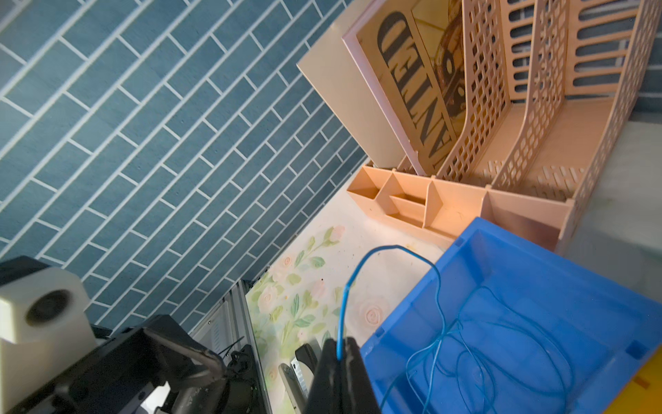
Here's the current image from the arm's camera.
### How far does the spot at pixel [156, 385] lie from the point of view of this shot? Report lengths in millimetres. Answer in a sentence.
Relative to the camera, the spot at pixel [156, 385] sits at a depth of 185 millimeters.

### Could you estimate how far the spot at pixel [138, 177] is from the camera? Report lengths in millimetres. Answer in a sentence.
The depth of the spot at pixel [138, 177] is 480 millimeters.

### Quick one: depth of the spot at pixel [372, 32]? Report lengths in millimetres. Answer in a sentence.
Looking through the camera, the spot at pixel [372, 32] is about 277 millimeters away.

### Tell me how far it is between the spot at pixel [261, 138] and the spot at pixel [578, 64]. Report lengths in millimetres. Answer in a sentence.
The real-world distance between the spot at pixel [261, 138] and the spot at pixel [578, 64] is approximately 593 millimeters.

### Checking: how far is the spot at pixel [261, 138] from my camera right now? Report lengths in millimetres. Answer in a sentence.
The spot at pixel [261, 138] appears at a camera distance of 564 millimeters.

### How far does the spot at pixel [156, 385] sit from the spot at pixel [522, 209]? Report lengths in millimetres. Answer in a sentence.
As the crow flies, the spot at pixel [522, 209] to the spot at pixel [156, 385] is 407 millimeters.

